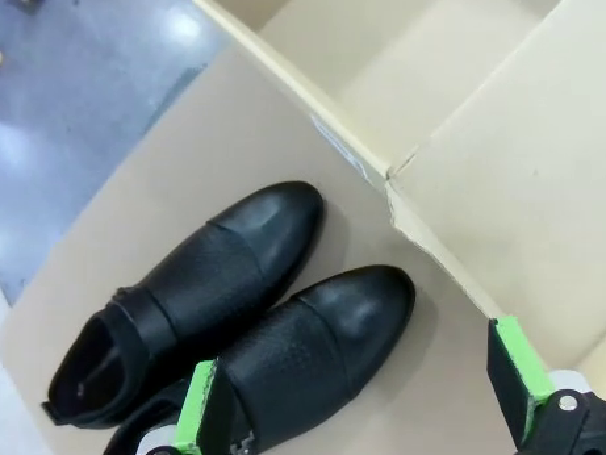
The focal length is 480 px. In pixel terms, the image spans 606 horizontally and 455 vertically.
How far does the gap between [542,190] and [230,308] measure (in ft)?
0.724

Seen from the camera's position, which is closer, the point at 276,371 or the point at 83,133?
the point at 276,371

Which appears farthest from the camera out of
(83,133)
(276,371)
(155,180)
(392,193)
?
(83,133)

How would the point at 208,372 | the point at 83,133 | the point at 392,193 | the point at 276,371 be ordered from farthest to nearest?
1. the point at 83,133
2. the point at 276,371
3. the point at 392,193
4. the point at 208,372

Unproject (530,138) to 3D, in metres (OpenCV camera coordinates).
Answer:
(0.126, -0.049, 0.240)

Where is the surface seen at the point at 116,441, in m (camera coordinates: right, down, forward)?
(-0.141, 0.164, 0.321)

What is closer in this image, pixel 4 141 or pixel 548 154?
pixel 548 154

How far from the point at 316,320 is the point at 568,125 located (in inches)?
8.11

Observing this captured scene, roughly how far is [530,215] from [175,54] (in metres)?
1.511

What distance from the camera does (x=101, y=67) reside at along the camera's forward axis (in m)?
1.635

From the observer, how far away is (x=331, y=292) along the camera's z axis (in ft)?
1.082

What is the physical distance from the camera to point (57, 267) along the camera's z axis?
456 millimetres

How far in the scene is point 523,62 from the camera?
0.745 feet

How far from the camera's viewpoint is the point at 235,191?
40.2 centimetres

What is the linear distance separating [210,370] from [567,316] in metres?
0.255

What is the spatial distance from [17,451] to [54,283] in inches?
66.97

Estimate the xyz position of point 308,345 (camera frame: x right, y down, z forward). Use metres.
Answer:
(0.004, 0.080, 0.319)

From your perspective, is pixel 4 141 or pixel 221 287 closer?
pixel 221 287

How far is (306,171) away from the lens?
0.385 metres

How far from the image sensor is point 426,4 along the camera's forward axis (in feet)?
1.201

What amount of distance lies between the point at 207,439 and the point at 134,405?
0.824 ft

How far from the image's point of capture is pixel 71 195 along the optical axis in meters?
1.608

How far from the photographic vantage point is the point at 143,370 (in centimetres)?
31.0
